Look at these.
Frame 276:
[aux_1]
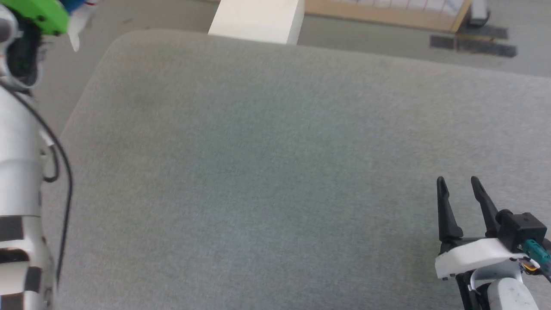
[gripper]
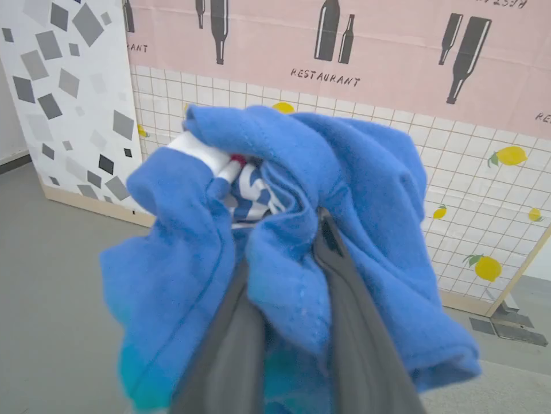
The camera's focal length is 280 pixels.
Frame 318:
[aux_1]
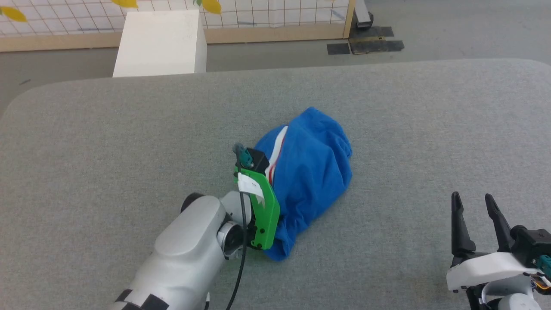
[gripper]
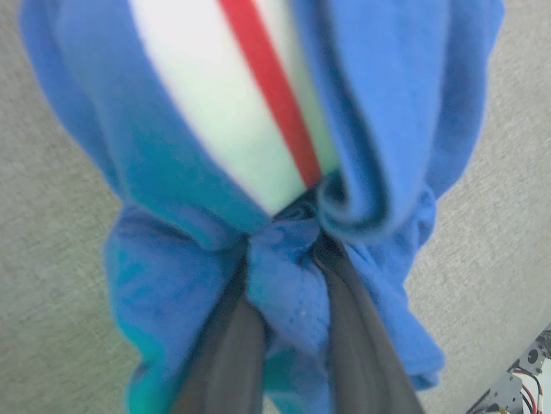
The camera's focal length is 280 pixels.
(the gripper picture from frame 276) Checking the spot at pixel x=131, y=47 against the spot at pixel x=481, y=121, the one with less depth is the spot at pixel x=481, y=121.
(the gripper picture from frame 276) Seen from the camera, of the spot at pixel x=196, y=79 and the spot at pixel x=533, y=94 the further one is the spot at pixel x=196, y=79.
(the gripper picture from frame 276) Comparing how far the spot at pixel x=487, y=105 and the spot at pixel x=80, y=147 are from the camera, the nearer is the spot at pixel x=487, y=105.
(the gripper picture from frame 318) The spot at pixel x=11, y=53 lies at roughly 8.4 centimeters from the camera.
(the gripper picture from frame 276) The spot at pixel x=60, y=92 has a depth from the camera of 91.3 centimeters.
